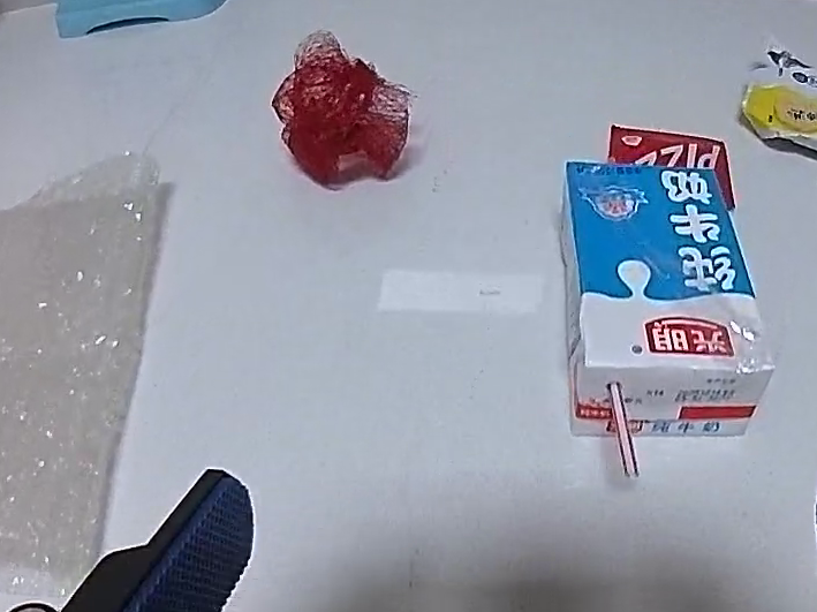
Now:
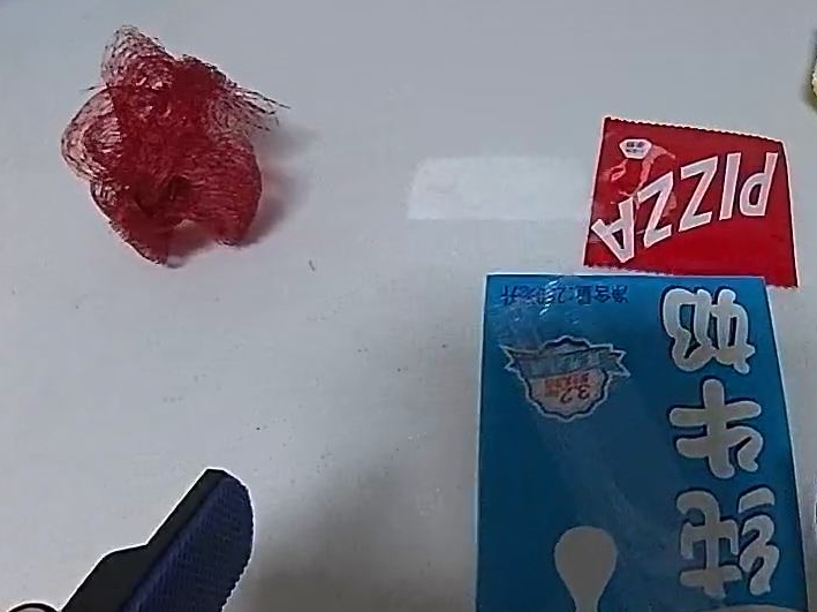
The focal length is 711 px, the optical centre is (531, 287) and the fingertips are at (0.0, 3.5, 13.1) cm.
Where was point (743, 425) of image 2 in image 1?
[709, 222]
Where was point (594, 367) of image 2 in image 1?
[628, 198]
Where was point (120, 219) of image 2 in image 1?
[302, 155]
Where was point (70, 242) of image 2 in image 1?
[244, 177]
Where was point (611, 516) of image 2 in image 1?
[645, 256]
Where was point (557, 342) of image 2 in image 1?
[608, 188]
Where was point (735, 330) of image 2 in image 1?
[700, 187]
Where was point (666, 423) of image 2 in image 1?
[669, 221]
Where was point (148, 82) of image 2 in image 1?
[335, 66]
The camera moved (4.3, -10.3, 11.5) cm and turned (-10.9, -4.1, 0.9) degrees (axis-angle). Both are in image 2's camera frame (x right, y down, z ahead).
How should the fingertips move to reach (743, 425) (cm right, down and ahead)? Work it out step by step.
In image 1: (709, 222)
Lens distortion: small
Without the rotation = (709, 222) rotated by (10.9, 4.1, -0.9) degrees = (770, 75)
Disparity in y = 75 − 425 = -350 px
Pixels from centre = 75 − 287 = -212 px
Depth = (focal length × move down − pixels from centre × move ahead) / disparity = (711 × (-10.3) − (-212) × 11.5) / (-350) = (-7323.3 − (-2438)) / (-350) = -4885.3 / (-350) = 14.0 cm
Right of the camera ≈ 4.3 cm
Down from the camera ≈ 2.8 cm
Offset = (right, down, depth) − fingertips = (4.3, 2.8, 14.0) − (0.0, 3.5, 13.1) = (4.3, -0.7, 0.9) cm
If I closed now, would that point be between the fingertips? maybe
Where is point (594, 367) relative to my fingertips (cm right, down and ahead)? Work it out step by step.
In image 1: (628, 198)
Lens distortion: small
Without the rotation = (628, 198) rotated by (10.9, 4.1, -0.9) degrees = (683, 51)
Disparity in y = 51 − 367 = -316 px
Pixels from centre = 51 − 287 = -236 px
Depth = (focal length × move down − pixels from centre × move ahead) / disparity = (711 × (-10.3) − (-236) × 11.5) / (-316) = (-7323.3 − (-2714)) / (-316) = -4609.3 / (-316) = 14.6 cm
Right of the camera = (x − centre x) × depth / focal length = (594 − 531) × 14.6 / 711 = 1.3 cm
Down from the camera = (y − centre y) × depth / focal length = (367 − 287) × 14.6 / 711 = 1.6 cm
Offset = (right, down, depth) − fingertips = (1.3, 1.6, 14.6) − (0.0, 3.5, 13.1) = (1.3, -1.9, 1.5) cm
If I closed now, would that point be between the fingertips? no
